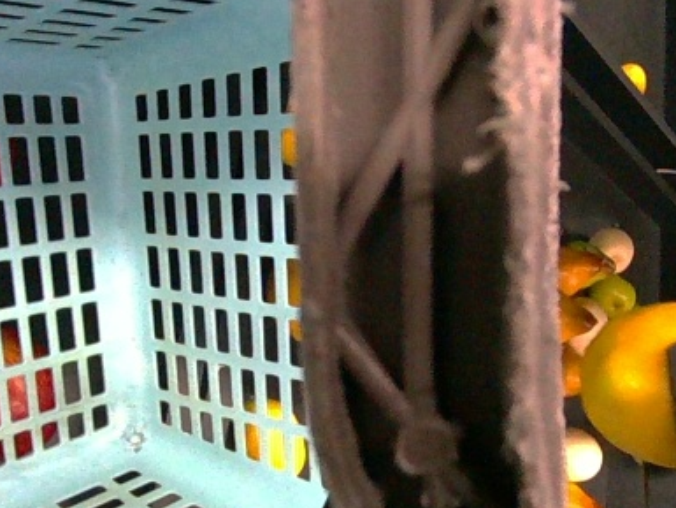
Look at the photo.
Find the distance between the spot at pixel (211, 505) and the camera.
32.5cm
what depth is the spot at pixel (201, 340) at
34.0cm
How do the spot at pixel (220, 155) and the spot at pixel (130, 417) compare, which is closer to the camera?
the spot at pixel (220, 155)
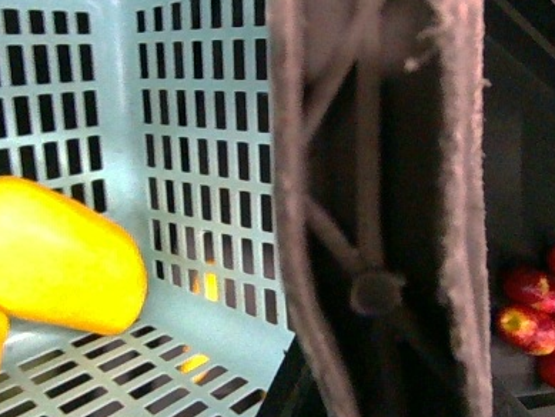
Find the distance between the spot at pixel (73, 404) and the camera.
28.5cm
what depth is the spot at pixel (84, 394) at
28.9cm
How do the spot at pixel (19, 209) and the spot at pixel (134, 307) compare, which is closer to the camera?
the spot at pixel (19, 209)
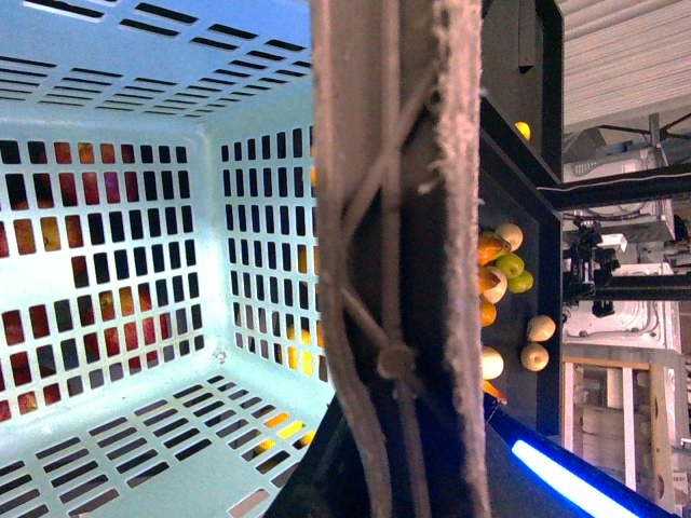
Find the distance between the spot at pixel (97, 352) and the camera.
30.5cm
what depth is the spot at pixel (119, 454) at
27.4cm
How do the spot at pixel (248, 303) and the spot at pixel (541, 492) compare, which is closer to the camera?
the spot at pixel (541, 492)
